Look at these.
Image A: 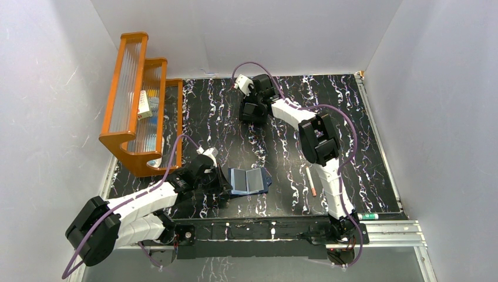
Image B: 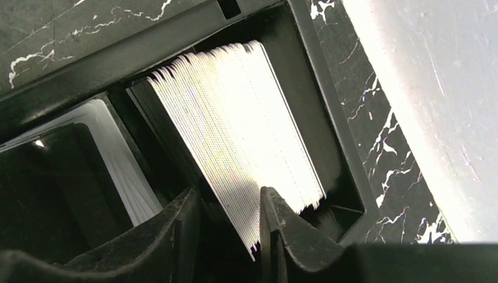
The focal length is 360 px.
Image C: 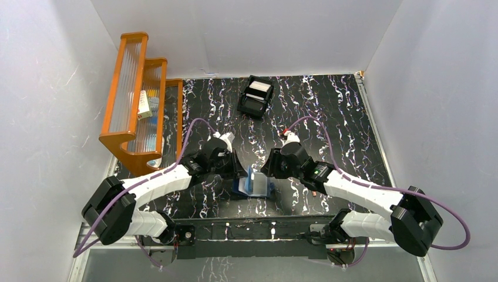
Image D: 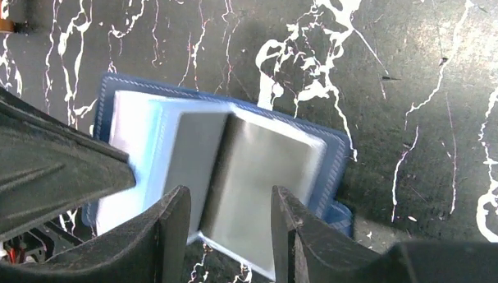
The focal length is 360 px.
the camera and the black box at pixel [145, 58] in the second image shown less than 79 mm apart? No
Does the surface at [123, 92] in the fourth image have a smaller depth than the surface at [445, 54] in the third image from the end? Yes
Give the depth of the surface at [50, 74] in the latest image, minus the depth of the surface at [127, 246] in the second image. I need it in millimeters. 263 mm
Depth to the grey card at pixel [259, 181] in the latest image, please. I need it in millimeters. 218 mm
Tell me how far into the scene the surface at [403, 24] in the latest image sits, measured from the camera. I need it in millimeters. 186 mm
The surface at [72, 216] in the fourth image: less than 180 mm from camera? No
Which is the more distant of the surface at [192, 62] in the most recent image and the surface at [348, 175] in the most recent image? The surface at [192, 62] in the most recent image
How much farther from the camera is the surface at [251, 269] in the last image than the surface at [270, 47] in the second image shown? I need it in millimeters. 60 mm
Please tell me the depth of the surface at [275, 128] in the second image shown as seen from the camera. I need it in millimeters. 194 mm
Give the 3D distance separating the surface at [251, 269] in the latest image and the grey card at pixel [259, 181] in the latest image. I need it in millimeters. 72 mm
